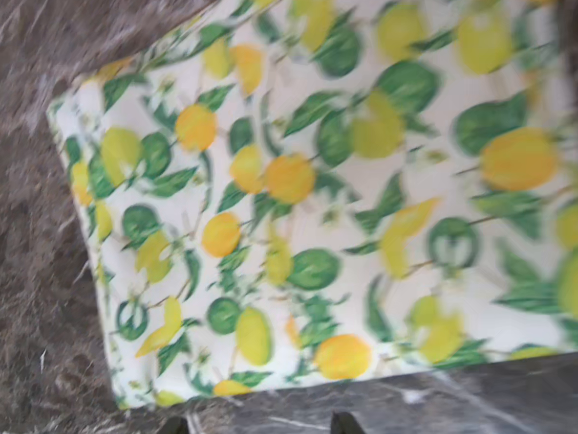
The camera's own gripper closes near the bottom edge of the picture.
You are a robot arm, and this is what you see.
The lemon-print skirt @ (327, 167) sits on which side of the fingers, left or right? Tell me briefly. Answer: Right for the lemon-print skirt @ (327, 167).
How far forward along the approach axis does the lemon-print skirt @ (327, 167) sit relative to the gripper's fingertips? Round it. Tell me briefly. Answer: About 8 cm, forward only.
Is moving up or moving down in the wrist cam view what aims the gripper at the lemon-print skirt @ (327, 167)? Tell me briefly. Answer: Up, as the camera sees it.
